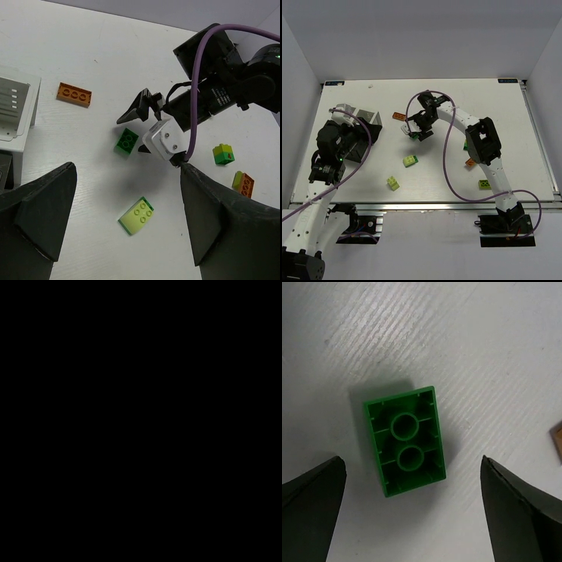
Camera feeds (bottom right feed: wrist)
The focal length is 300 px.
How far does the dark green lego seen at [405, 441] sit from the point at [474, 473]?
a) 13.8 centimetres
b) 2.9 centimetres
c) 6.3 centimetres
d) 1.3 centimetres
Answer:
c
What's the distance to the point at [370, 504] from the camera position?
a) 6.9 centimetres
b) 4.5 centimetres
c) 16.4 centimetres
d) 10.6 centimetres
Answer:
c
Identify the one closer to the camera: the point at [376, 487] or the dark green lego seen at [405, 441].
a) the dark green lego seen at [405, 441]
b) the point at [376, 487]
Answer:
a
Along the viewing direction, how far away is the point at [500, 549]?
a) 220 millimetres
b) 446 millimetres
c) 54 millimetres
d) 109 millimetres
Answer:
d
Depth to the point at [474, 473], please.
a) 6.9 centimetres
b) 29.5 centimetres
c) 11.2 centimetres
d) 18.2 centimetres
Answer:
d
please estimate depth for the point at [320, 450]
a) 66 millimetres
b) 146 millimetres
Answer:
b
